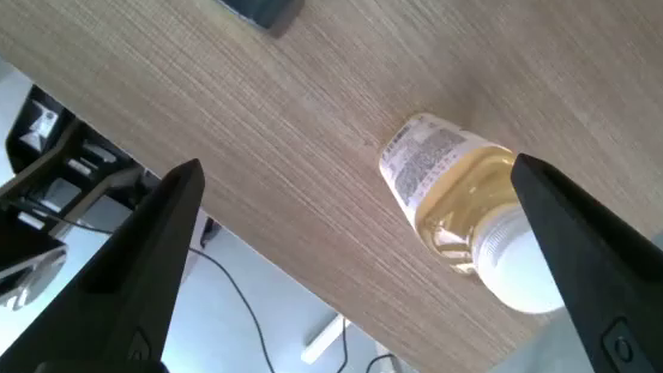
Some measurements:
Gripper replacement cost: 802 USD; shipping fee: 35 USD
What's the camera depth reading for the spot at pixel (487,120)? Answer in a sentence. From the look of it, the spot at pixel (487,120) is 308 mm from the camera.
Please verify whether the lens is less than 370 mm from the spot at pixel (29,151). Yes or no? No
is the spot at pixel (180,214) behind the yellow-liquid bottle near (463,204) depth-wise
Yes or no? No
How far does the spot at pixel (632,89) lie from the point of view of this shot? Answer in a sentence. In camera coordinates, the spot at pixel (632,89) has a depth of 307 mm.
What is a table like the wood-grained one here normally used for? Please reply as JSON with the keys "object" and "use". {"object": "table", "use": "holding things at a convenient height"}
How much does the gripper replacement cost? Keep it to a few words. 802 USD
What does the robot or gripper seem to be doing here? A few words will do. Reaching to pick up a bottle
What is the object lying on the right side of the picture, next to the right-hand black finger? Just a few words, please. A bottle with a white cap
